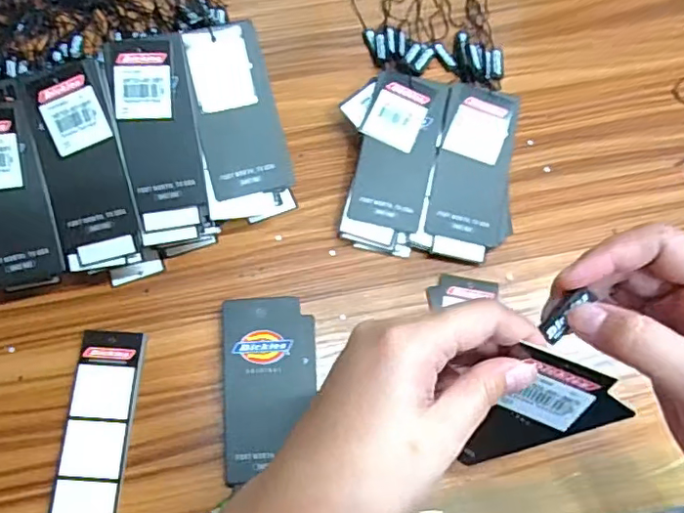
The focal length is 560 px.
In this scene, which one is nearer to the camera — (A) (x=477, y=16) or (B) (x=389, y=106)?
(B) (x=389, y=106)

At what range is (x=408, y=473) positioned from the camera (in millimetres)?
206

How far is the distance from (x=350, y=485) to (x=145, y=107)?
25.4 cm

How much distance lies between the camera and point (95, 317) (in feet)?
1.13

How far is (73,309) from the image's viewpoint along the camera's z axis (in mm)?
346

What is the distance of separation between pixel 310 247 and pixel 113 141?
145 millimetres

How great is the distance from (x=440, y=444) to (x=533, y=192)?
26.3 centimetres

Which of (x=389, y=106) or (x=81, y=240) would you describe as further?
(x=389, y=106)

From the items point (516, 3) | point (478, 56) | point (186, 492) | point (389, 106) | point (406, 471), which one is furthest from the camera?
point (516, 3)

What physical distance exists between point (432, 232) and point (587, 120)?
0.556ft

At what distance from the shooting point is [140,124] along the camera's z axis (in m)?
0.34

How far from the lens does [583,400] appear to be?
0.803 ft

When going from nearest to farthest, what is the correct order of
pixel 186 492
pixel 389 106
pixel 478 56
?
pixel 186 492 → pixel 389 106 → pixel 478 56

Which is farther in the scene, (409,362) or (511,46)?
(511,46)

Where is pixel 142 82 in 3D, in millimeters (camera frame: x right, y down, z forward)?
(-125, -109, 335)

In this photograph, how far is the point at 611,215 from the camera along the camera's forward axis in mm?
418

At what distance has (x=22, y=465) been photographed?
30.8cm

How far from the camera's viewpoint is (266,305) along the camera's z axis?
35.2 cm

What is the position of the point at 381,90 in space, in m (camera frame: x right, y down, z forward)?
(0.027, -0.116, 0.394)

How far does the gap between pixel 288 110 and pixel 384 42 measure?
0.314 feet

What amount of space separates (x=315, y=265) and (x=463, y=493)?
0.543ft

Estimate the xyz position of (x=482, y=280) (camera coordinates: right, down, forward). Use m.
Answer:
(0.091, 0.016, 0.382)

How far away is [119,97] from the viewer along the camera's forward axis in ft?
1.09
